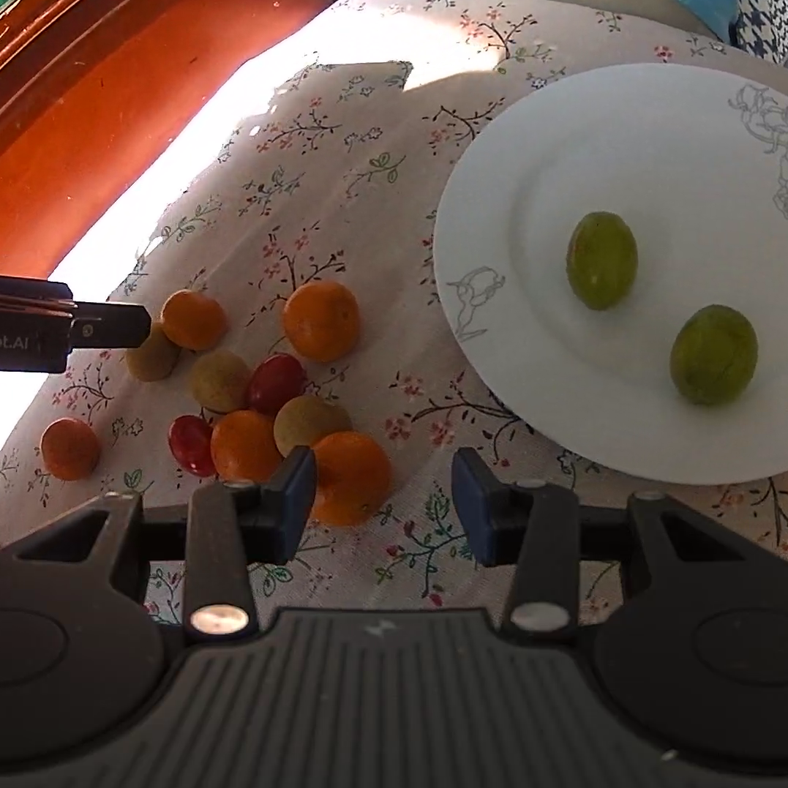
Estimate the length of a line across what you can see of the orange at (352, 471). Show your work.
Physical size ~ 3.3 cm
Endpoints: (352, 526), (353, 430)
Apparent size = sqrt((353 - 352)**2 + (526 - 430)**2) = 96 px
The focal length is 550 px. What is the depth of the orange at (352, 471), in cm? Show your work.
Depth = focal length * physical size / apparent size = 550 * 3.3 / 96 = 18.9 cm
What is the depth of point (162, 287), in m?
0.298
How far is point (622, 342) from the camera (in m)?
0.184
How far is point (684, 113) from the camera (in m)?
0.216
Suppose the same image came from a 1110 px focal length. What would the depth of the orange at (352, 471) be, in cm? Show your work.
Depth = focal length * physical size / apparent size = 1110 * 3.3 / 96 = 38.2 cm
